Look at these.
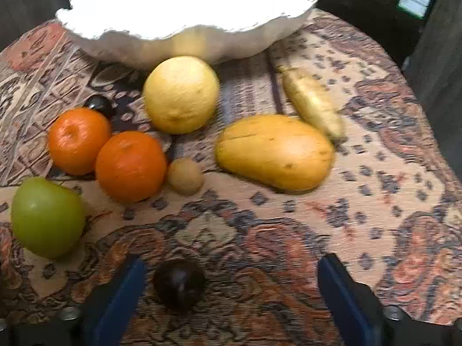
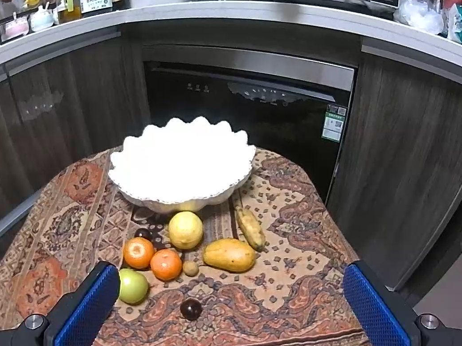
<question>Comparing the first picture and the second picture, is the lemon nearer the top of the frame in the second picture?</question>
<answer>no</answer>
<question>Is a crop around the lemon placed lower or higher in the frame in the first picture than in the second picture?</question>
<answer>higher</answer>
